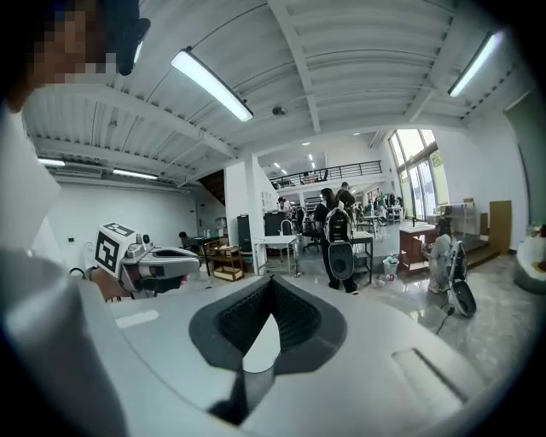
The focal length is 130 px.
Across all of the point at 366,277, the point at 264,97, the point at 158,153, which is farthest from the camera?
the point at 158,153

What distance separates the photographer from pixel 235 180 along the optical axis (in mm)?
3508

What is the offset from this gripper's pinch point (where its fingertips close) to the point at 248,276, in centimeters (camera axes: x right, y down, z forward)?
(-51.0, 125.2, 248.4)

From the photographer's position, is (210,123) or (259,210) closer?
(210,123)

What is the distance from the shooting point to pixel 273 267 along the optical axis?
248.1 cm

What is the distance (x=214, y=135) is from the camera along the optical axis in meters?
2.22

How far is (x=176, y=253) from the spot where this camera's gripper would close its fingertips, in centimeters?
19.7

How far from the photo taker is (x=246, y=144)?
2751mm

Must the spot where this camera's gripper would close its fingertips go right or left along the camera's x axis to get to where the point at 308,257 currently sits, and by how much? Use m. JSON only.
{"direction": "right", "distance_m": 0.762}

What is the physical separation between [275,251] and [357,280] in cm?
184.9

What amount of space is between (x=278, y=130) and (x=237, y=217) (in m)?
2.27

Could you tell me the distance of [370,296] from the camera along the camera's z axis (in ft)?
4.54

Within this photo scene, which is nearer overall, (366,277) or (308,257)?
(366,277)

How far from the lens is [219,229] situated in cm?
413.9

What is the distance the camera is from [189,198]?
4.91 meters

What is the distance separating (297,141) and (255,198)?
145.5 cm

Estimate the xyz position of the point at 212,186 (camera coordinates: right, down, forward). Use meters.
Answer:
(-2.141, -1.020, 4.324)

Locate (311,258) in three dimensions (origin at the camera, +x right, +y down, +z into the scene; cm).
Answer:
(80.7, 89.5, 255.1)

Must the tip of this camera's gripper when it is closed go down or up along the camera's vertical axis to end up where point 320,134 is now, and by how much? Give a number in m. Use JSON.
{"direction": "up", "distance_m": 1.600}

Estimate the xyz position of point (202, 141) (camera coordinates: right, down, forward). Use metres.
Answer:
(-1.309, -1.377, 2.052)

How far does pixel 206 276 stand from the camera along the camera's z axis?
272.1cm

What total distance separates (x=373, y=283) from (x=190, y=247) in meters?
4.43

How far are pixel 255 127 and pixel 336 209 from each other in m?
2.07

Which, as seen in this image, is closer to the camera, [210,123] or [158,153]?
[210,123]

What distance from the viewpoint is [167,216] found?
413.1 cm

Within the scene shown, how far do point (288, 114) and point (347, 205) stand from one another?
99.21 inches

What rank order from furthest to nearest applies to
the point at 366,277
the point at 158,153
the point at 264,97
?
the point at 158,153, the point at 366,277, the point at 264,97
